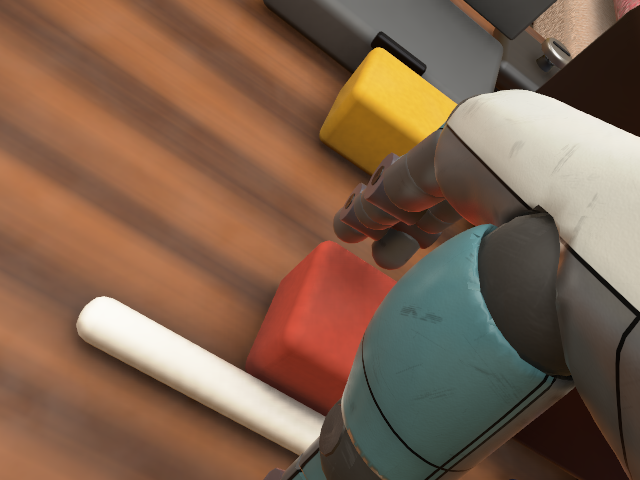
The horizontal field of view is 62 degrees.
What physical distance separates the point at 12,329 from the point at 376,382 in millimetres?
201

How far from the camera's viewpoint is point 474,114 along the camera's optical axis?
0.450ft

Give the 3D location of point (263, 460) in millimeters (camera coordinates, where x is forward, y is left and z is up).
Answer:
(269, 29, -112)

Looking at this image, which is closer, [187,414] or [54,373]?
[54,373]

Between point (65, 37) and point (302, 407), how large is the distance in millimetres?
268

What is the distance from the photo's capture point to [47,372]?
240 mm

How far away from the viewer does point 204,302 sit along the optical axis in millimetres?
294

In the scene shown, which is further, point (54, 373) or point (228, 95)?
point (228, 95)

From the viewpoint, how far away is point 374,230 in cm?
23.5

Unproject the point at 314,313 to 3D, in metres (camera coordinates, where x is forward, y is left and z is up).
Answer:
(0.253, 0.003, -0.035)

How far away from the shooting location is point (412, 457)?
0.108 m

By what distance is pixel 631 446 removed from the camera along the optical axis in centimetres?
7.4

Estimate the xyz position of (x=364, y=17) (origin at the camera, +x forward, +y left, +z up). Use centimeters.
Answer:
(43.8, -3.7, 18.4)

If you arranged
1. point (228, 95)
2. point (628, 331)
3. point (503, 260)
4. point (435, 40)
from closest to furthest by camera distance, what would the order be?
point (628, 331), point (503, 260), point (228, 95), point (435, 40)

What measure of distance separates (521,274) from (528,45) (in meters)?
0.620

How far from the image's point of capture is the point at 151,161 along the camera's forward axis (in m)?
0.321

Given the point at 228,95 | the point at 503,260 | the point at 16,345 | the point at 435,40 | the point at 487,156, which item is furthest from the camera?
the point at 435,40

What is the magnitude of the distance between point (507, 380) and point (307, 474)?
67 mm

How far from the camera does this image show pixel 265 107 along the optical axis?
39.4 centimetres

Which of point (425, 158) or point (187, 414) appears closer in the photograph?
point (425, 158)

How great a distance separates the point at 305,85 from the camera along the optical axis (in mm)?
430

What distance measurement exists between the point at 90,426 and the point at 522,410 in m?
0.205

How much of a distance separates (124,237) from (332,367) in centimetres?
13.4
